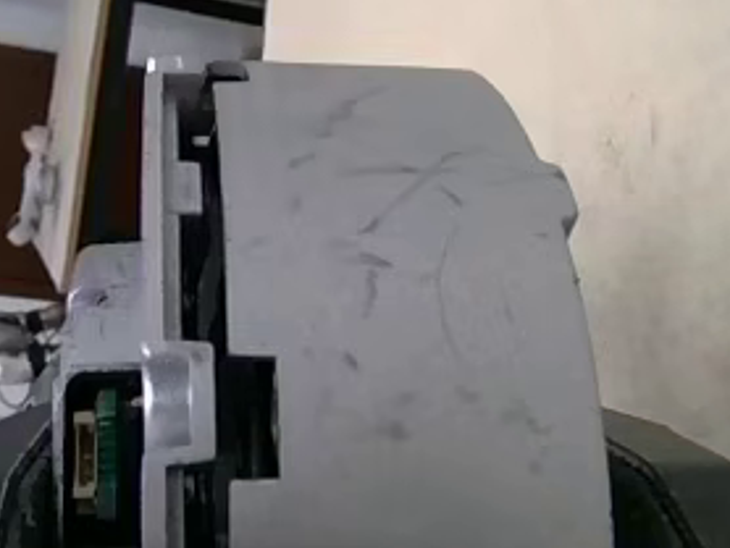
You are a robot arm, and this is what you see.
[request] How far back from the lens is point x=655, y=22? Tell me briefly.
[reply] Measured from the camera, point x=655, y=22 is 0.243 metres away.
[request] distance camera point x=424, y=331
Tell me briefly.
[reply] Point x=424, y=331 has a depth from the camera of 0.075 metres.
[request] What's the distance to point x=245, y=266 from the camera position? Tell me briefly.
[reply] By my estimate, point x=245, y=266 is 0.077 metres from the camera.
[request] From the camera, how far is point x=605, y=82? Tell me briefly.
[reply] The camera is separated from point x=605, y=82 by 0.256 metres.
[request] If I'm looking through this camera, how far away is point x=242, y=163? Tell me briefly.
[reply] From the lens, point x=242, y=163 is about 0.085 metres away.
